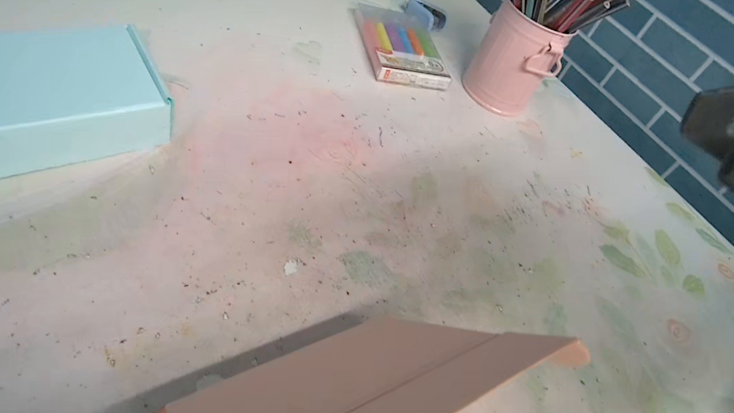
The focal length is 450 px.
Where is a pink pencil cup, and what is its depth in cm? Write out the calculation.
Location: (520, 53)
Opposite edges: (492, 110), (536, 23)
Size in the image = √((536 − 492)² + (110 − 23)²) = 97 px
True size ≈ 11.3 cm
Depth = focal length × true size ÷ size in the image = 450 × 11.3 ÷ 97 = 52.4 cm
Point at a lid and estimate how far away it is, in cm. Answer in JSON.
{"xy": [3, 78], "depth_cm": 33.1}
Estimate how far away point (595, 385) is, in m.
0.377
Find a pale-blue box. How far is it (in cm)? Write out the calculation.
Location: (47, 99)
Opposite edges: (29, 32), (54, 166)
Size in the image = √((54 − 29)² + (166 − 32)²) = 136 px
True size ≈ 10.9 cm
Depth = focal length × true size ÷ size in the image = 450 × 10.9 ÷ 136 = 36.1 cm
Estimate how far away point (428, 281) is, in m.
0.390
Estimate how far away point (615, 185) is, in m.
0.577
